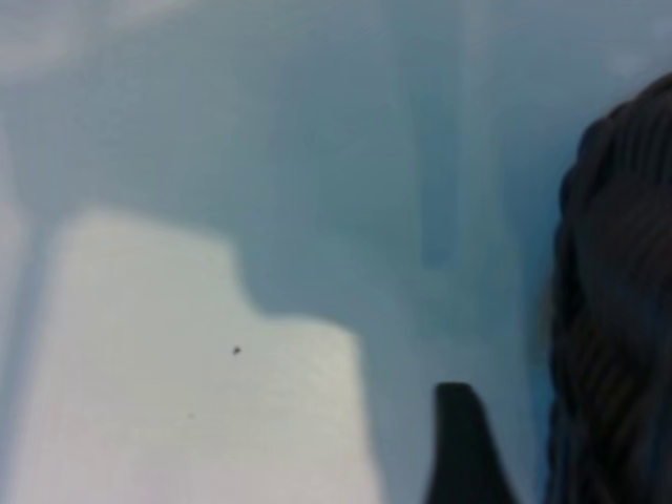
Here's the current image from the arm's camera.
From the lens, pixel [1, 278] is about 14 centimeters away.
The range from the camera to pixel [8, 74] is 13 centimeters.
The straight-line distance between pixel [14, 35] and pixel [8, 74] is 1 centimeter.
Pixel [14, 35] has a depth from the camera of 13 centimeters.
